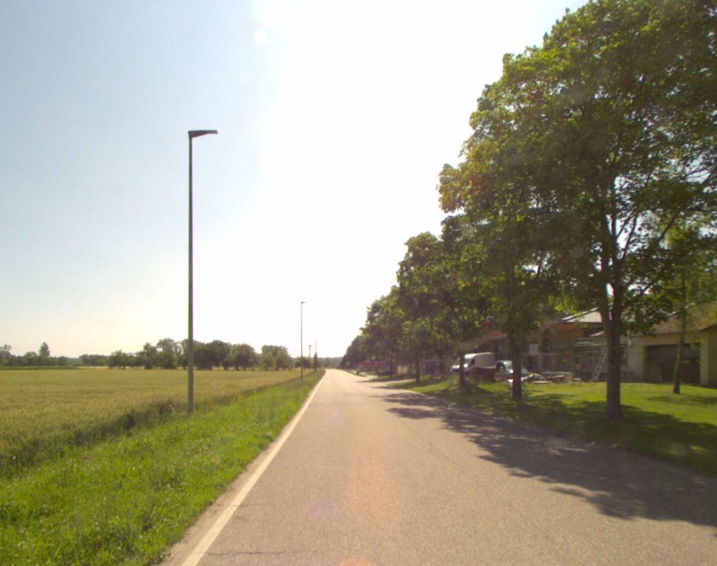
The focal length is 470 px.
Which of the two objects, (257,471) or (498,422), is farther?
(498,422)

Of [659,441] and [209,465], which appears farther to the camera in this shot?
[659,441]

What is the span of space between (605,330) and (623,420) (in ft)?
8.09

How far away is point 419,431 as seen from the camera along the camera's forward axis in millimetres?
11632

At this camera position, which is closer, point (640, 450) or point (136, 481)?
point (136, 481)

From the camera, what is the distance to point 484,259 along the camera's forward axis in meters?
13.1

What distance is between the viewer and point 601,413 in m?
15.6

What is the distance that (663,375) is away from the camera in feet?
107

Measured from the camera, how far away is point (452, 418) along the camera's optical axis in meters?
14.6

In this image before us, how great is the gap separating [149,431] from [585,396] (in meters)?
18.9

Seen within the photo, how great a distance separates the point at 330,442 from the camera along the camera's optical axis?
9839 millimetres

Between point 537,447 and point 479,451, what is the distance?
4.91ft

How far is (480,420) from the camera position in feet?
46.9

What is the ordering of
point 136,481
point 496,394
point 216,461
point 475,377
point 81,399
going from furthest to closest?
point 475,377 > point 496,394 > point 81,399 > point 216,461 > point 136,481

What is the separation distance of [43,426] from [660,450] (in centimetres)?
1233

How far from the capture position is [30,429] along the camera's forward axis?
839 centimetres

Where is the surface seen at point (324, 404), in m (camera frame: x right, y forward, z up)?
(-1.51, 19.63, -5.27)

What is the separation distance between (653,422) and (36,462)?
14.8m

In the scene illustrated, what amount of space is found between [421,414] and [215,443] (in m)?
8.57

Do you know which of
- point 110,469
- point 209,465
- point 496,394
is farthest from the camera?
point 496,394

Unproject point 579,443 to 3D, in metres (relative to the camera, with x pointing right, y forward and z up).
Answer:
(4.92, 10.19, -3.60)

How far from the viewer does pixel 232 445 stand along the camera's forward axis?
8.48m

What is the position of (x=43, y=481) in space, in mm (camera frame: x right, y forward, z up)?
(-4396, 5995, -2737)
